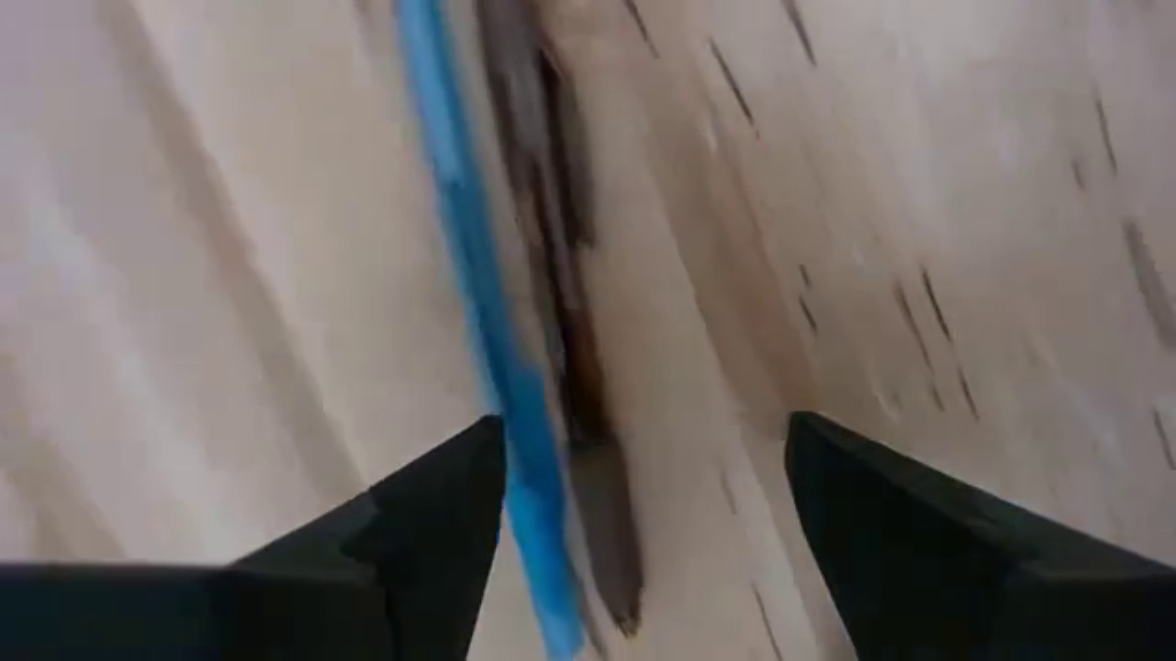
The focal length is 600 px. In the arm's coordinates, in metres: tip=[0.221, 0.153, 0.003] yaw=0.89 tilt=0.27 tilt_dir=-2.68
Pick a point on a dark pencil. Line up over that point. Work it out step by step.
Dark pencil: pixel (579, 377)
Spot straight below the gripper: (656, 413)
Offset right in the picture ~ -0.016 m
Offset up in the picture ~ 0.007 m
Picture right, in the arm's axes = (cos(yaw), sin(yaw)) = (cos(0.89), sin(0.89)) = (0.629, 0.777)
Picture up, in the arm's axes = (-sin(yaw), cos(yaw)) = (-0.777, 0.629)
Move = offset right * picture right + offset up * picture up = -0.016 * (0.629, 0.777) + 0.007 * (-0.777, 0.629) = (-0.016, -0.008) m
Target = tip + move = (0.221, 0.153) + (-0.016, -0.008) = (0.205, 0.145) m
Distance to move = sqrt((-0.016)**2 + (-0.008)**2) = 0.018 m
Lined up already (within 0.02 m)? 0.018 < 0.02, so yes
